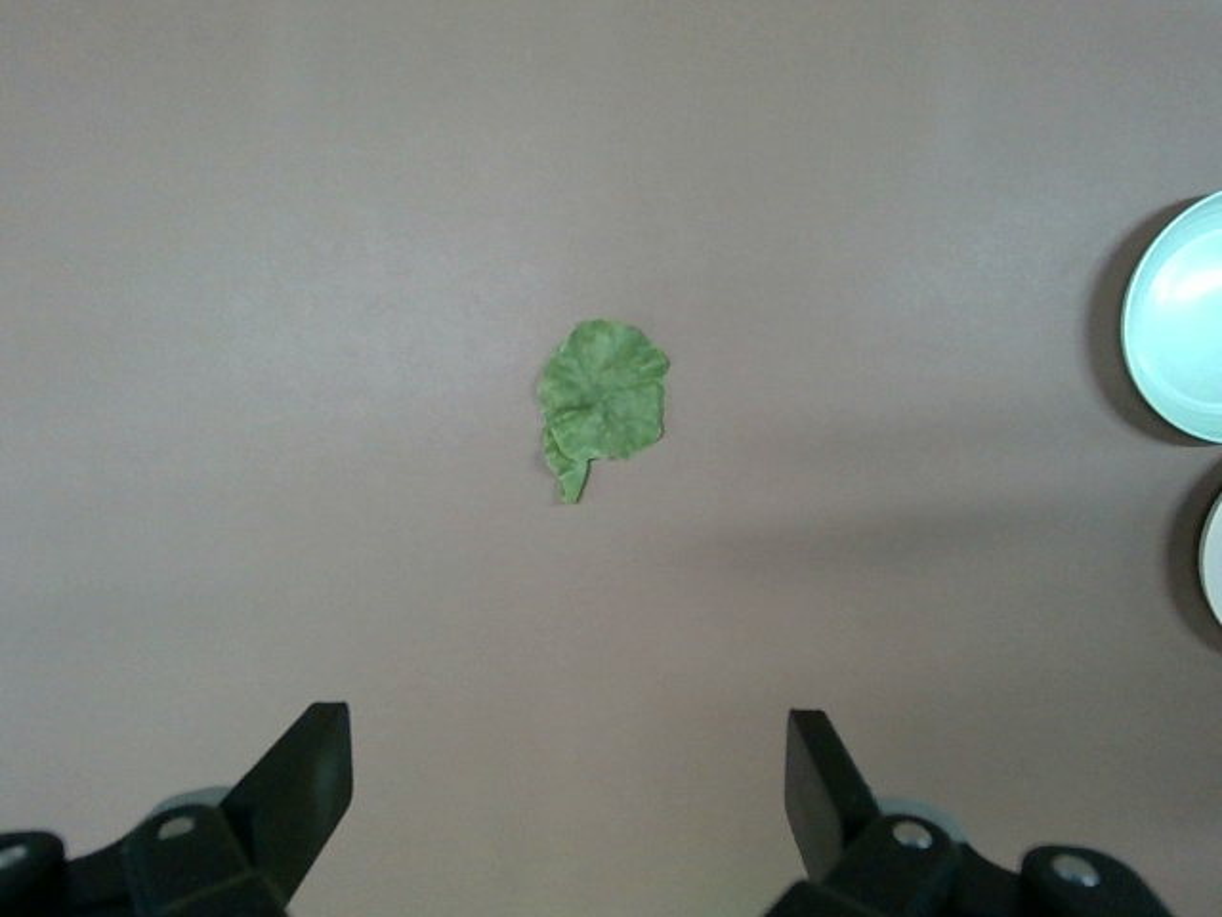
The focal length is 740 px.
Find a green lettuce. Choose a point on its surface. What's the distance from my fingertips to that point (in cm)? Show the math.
Where the fingertips would meet: pixel (570, 746), depth ≈ 16.4 cm
Green lettuce: pixel (602, 396), depth ≈ 60.1 cm
Ahead = object depth - fingertip depth = 60.1 - 16.4 = 43.7 cm
Right of the fingertips ≈ -0.1 cm
Down from the fingertips ≈ -11.9 cm
Distance = √(ahead² + right² + down²) = √(43.7² + (-0.1)² + (-11.9)²) = 45.3 cm
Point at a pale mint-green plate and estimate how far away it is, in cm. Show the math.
Location: (1180, 319)
Opposite edges: (1170, 224), (1170, 423)
Span in pixels = 423 - 224 = 199 px
Actual span ≈ 15.2 cm
Depth = focal length · actual span / span in pixels = 740 · 15.2 / 199 = 56.5 cm
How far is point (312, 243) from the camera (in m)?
0.595
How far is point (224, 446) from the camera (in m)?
0.618
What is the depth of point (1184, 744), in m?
0.632
